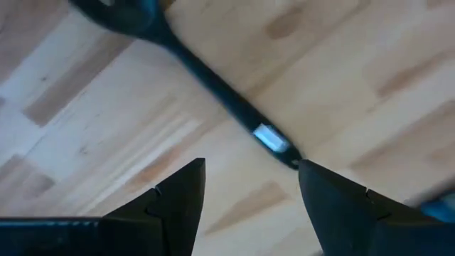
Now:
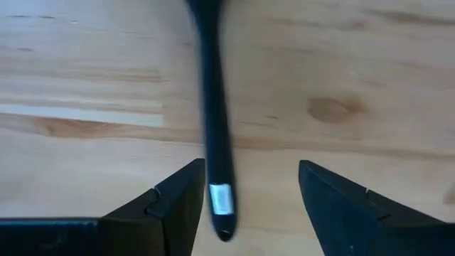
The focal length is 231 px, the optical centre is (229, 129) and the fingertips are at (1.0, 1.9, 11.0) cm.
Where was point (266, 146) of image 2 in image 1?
[269, 81]
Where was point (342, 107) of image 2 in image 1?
[291, 15]
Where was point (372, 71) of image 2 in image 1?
out of view
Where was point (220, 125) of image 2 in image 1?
[230, 92]
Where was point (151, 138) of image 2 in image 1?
[201, 136]
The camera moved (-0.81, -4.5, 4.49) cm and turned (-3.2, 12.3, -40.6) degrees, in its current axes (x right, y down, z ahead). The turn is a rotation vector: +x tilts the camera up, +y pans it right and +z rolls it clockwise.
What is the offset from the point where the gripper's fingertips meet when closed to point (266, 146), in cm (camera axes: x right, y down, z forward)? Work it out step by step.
Match in image 1: (269, 81)
Lens distortion: small
Without the rotation = (269, 81) rotated by (3.2, -12.3, 40.6) degrees = (249, 90)
Parallax in y = 90 − 146 = -56 px
Pixels from centre = 90 − 129 = -39 px
Depth = (focal length × move down − pixels from centre × move ahead) ÷ parallax = (231 × (-4.5) − (-39) × 4.49) ÷ (-56) = (-1039.5 − (-175.11)) ÷ (-56) = -864.39 ÷ (-56) = 15.4 cm
Right of the camera = (x − centre x) × depth ÷ focal length = (266 − 229) × 15.4 ÷ 231 = 2.5 cm
Down from the camera = (y − centre y) × depth ÷ focal length = (146 − 129) × 15.4 ÷ 231 = 1.1 cm
From the fingertips = (right, down, depth) − fingertips = (2.5, 1.1, 15.4) − (1.0, 1.9, 11.0) = (1.5, -0.8, 4.4) cm
If I closed now, would that point be between the fingertips? no
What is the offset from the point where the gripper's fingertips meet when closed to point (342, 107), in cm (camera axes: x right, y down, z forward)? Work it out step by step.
Match in image 1: (291, 15)
Lens distortion: small
Without the rotation = (291, 15) rotated by (3.2, -12.3, 40.6) degrees = (305, 57)
Parallax in y = 57 − 107 = -50 px
Pixels from centre = 57 − 129 = -72 px
Depth = (focal length × move down − pixels from centre × move ahead) ÷ parallax = (231 × (-4.5) − (-72) × 4.49) ÷ (-50) = (-1039.5 − (-323.28)) ÷ (-50) = -716.22 ÷ (-50) = 14.3 cm
Right of the camera = (x − centre x) × depth ÷ focal length = (342 − 229) × 14.3 ÷ 231 = 7.0 cm
Down from the camera = (y − centre y) × depth ÷ focal length = (107 − 129) × 14.3 ÷ 231 = -1.4 cm
From the fingertips = (right, down, depth) − fingertips = (7.0, -1.4, 14.3) − (1.0, 1.9, 11.0) = (6.0, -3.3, 3.3) cm
If I closed now, would that point be between the fingertips? no
